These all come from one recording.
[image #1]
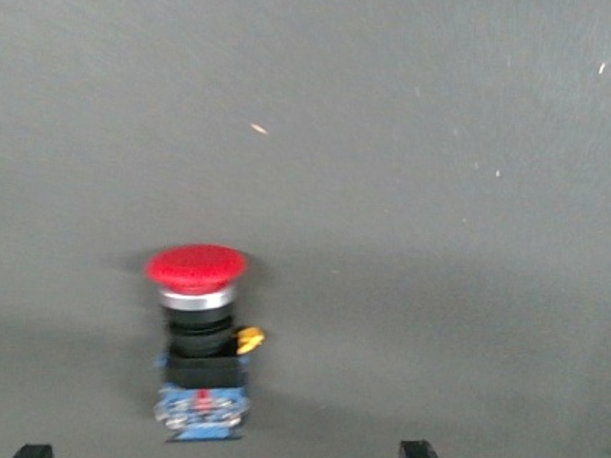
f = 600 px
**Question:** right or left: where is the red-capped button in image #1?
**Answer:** left

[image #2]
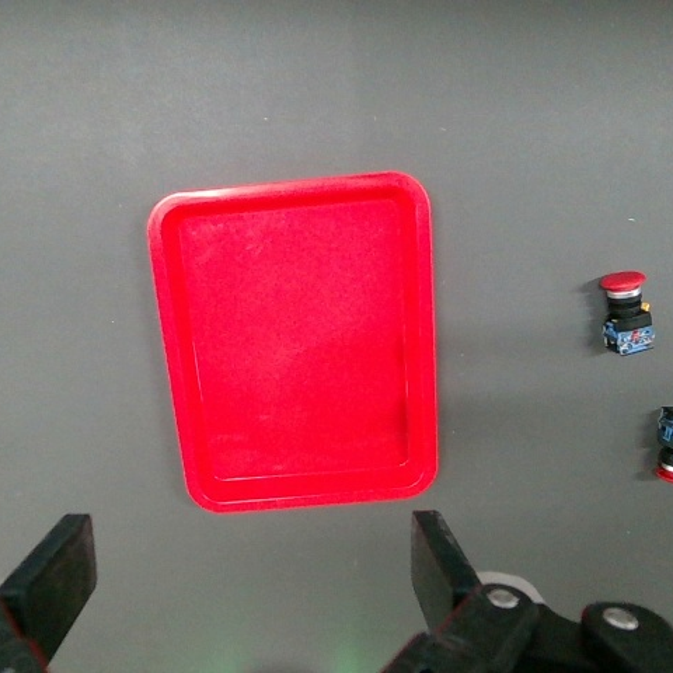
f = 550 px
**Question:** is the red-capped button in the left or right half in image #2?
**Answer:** right

